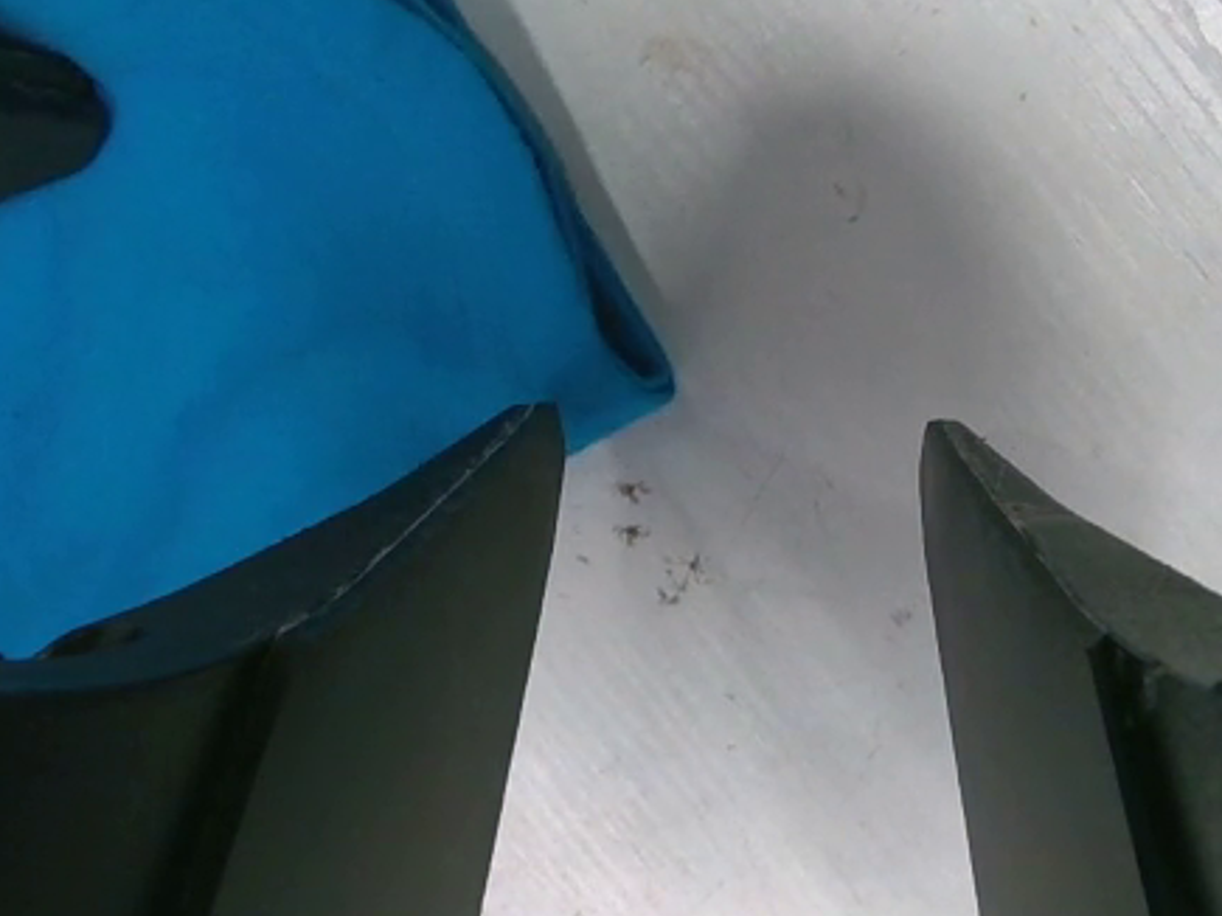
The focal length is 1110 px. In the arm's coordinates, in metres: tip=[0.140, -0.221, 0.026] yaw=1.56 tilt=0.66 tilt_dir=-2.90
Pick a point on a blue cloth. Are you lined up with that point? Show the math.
Blue cloth: at (318, 259)
Where the gripper would land if it went straight down: (763, 402)
Gap right in the image ~ -0.069 m
Gap up in the image ~ 0.019 m
Image right, in the arm's axes = (cos(yaw), sin(yaw)) = (cos(1.56), sin(1.56)) = (0.011, 1.000)
Image up, in the arm's axes = (-sin(yaw), cos(yaw)) = (-1.000, 0.011)
Move = gap right * image right + gap up * image up = -0.069 * (0.011, 1.000) + 0.019 * (-1.000, 0.011) = (-0.020, -0.069) m
Goal = tip + move = (0.140, -0.221) + (-0.020, -0.069) = (0.120, -0.290) m
Length of the move = sqrt((-0.020)**2 + (-0.069)**2) = 0.072 m
Lined up (within 0.02 m)? 0.072 >= 0.02, so no
